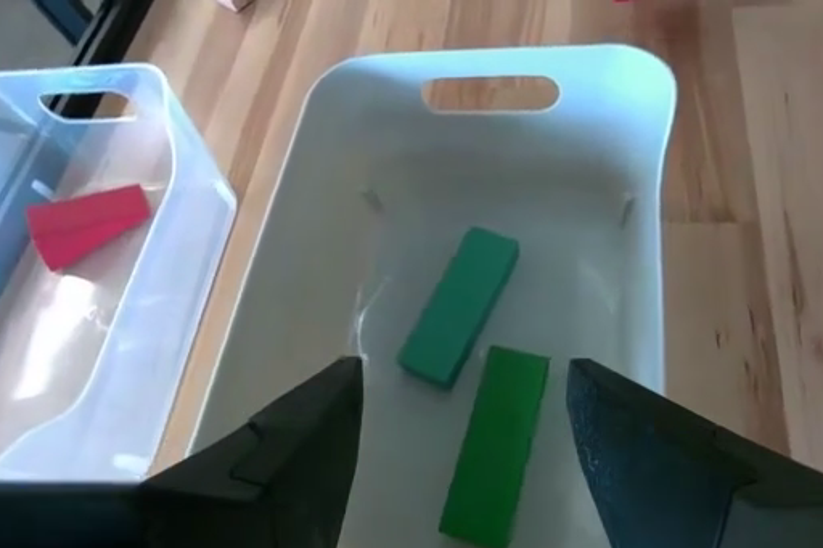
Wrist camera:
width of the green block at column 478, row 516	1.0 inches
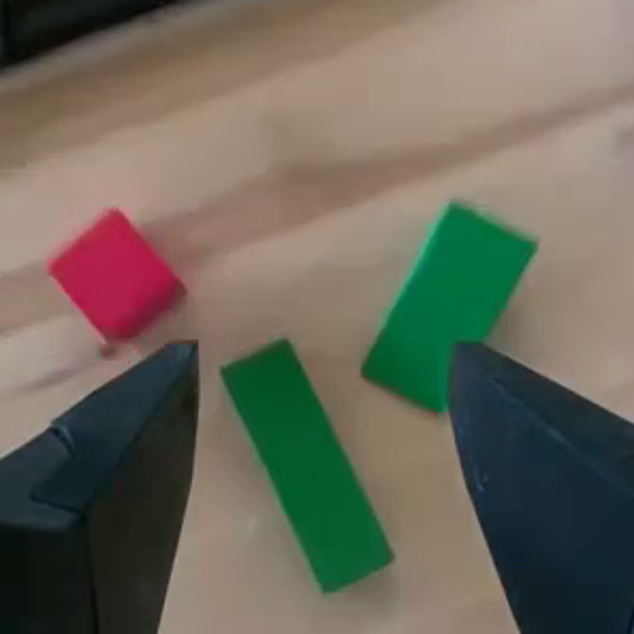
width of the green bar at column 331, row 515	0.9 inches
